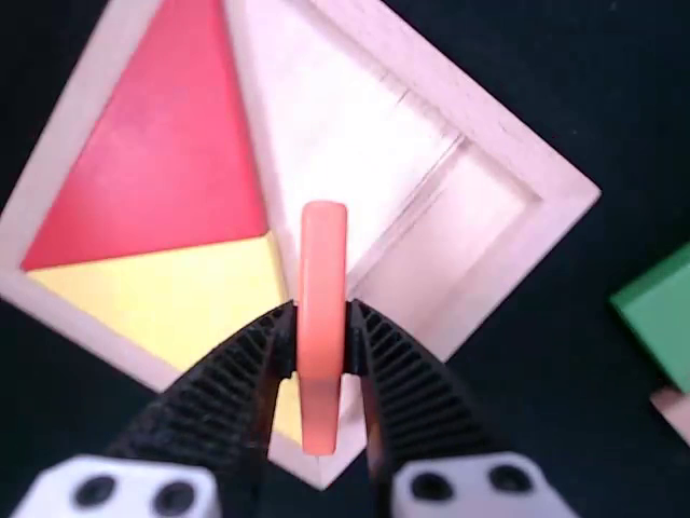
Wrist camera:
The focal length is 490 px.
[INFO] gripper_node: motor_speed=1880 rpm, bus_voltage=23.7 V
How much is the distance from the yellow triangle at (173, 301) to the red triangle at (162, 161)? (Unit: inches)
Around 1.6 inches.
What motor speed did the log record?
The log recorded a motor speed of 1880 rpm.
Give the depth of the yellow triangle at (173, 301) relative to the camera. (Unit: inches)
5.5 inches or so.
So how far away from us is the red triangle at (162, 161) in this picture? (Unit: inches)
I'd say 5.0 inches.
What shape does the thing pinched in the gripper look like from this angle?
It looks like a long, narrow bar with slightly rounded corners.
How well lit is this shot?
The tray is brightly lit and looks washed out in places, while the background is very dark.
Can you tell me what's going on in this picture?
A gripper with black ribbed fingers is holding an orange-red piece above a pale wooden tray that is partly filled with red and yellow pieces, on a dark surface.
